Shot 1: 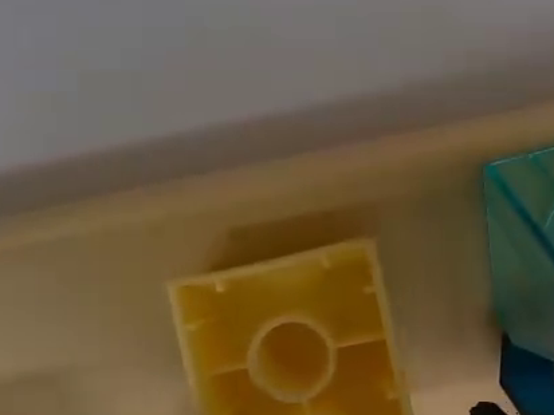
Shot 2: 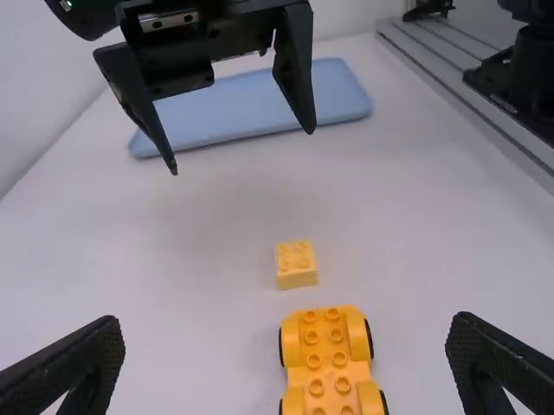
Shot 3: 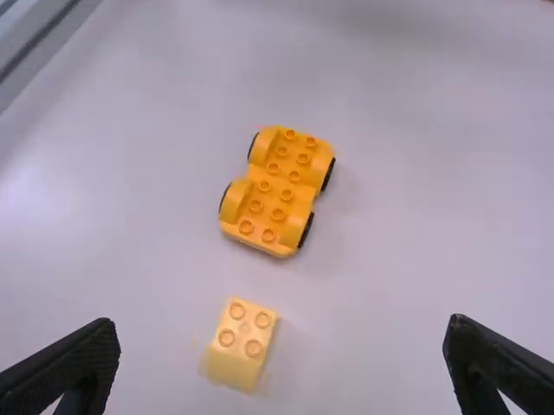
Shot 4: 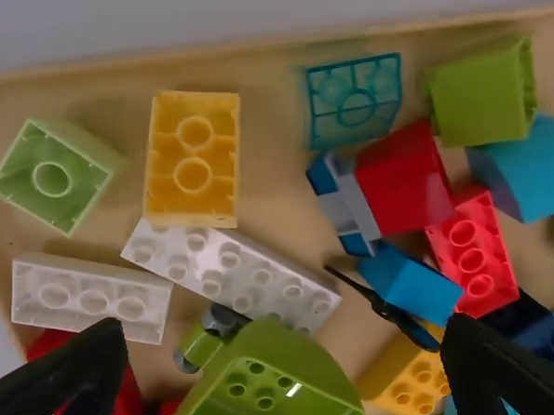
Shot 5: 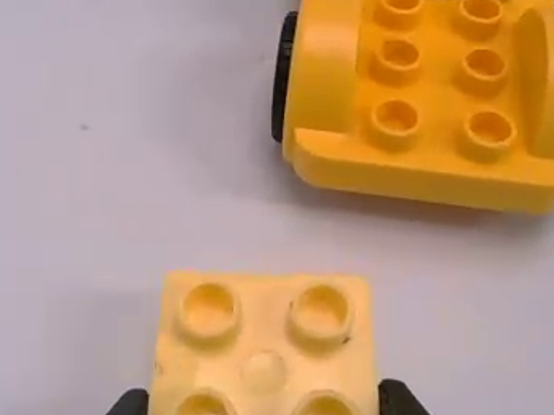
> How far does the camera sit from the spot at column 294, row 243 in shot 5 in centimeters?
12.3
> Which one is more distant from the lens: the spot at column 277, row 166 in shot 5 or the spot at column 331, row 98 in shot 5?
spot at column 277, row 166 in shot 5
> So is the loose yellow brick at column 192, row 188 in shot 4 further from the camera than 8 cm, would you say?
Yes.
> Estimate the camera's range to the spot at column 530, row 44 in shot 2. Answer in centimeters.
32.9
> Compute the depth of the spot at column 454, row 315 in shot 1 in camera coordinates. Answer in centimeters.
9.5
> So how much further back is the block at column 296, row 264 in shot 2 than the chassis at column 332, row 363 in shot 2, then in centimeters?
7.2
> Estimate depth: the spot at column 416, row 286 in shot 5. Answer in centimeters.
11.9
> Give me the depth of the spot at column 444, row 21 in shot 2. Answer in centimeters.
70.1
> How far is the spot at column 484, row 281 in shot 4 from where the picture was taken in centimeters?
17.2
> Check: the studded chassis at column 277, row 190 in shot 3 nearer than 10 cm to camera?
No.
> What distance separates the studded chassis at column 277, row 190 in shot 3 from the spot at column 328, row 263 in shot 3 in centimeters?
6.2
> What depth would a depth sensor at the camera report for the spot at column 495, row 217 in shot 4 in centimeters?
15.9
